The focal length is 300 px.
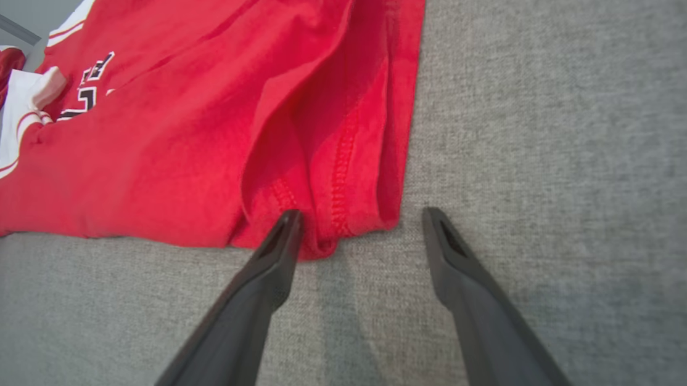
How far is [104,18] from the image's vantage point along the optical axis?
23.0 cm

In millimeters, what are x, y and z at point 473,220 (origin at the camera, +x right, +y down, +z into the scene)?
(39, 8, 90)

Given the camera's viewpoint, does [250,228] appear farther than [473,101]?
Yes

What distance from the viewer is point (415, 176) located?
0.101 m

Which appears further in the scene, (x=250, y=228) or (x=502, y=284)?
(x=250, y=228)

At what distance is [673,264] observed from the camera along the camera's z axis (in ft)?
0.226

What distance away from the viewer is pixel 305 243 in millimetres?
108

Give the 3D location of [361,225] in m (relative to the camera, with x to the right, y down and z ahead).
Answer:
(0.006, 0.010, 0.098)

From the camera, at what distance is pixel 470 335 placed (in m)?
0.068

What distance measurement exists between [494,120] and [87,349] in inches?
8.78

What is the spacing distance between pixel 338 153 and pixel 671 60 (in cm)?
10.0

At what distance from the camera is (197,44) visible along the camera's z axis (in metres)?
0.167

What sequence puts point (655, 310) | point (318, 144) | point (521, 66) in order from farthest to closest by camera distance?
point (318, 144) > point (521, 66) > point (655, 310)

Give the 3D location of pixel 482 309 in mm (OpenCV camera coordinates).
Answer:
(31, 26, 67)

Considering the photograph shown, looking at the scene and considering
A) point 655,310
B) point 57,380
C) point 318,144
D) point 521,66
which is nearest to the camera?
point 655,310

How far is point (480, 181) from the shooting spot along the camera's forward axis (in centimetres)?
9.2

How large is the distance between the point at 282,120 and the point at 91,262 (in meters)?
0.149

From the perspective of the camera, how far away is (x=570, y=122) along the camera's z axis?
85mm

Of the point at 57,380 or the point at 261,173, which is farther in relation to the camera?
the point at 57,380

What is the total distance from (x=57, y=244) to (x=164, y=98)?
5.13 inches

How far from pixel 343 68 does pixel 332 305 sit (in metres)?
0.087

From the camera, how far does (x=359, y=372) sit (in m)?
0.096

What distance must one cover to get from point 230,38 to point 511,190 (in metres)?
0.137
